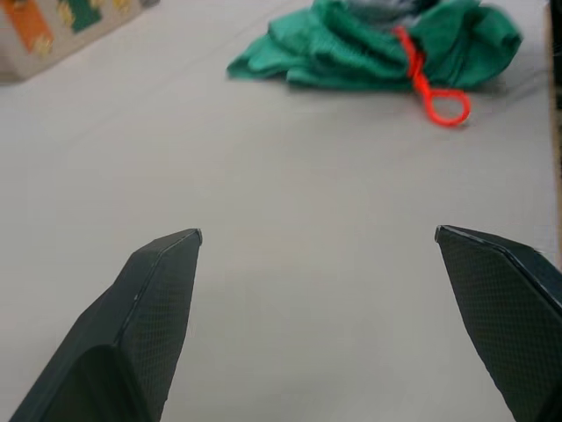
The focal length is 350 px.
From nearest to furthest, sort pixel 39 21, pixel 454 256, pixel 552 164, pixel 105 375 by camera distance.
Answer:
pixel 105 375
pixel 454 256
pixel 552 164
pixel 39 21

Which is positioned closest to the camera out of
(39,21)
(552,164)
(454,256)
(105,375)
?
(105,375)

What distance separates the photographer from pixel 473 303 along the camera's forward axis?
8.1 cm

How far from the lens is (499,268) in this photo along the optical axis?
7.2 centimetres

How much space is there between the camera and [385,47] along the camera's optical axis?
12.34 inches

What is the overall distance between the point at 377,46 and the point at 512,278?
0.989ft

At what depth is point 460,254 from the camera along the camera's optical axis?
8.8 cm

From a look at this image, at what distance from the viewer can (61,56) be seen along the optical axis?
503 millimetres

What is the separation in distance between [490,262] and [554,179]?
0.737 ft

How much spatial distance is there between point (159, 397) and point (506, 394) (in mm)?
71

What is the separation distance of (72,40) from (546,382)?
2.070ft

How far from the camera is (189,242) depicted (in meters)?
0.089

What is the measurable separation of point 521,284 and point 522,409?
24 mm

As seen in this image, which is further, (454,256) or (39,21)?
(39,21)

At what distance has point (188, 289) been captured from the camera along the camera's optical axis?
0.293ft

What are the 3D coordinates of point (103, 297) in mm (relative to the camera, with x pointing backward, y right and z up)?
(-64, -33, -16)

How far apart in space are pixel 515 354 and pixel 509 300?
0.011 meters

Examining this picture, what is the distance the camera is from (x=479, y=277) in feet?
0.261

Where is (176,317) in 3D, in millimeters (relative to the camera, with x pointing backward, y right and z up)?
(-78, -23, -24)

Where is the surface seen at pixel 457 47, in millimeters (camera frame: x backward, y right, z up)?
(-303, 159, 144)

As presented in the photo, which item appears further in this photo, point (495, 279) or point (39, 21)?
point (39, 21)

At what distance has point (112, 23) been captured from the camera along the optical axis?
0.553m

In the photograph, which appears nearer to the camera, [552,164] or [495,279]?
[495,279]
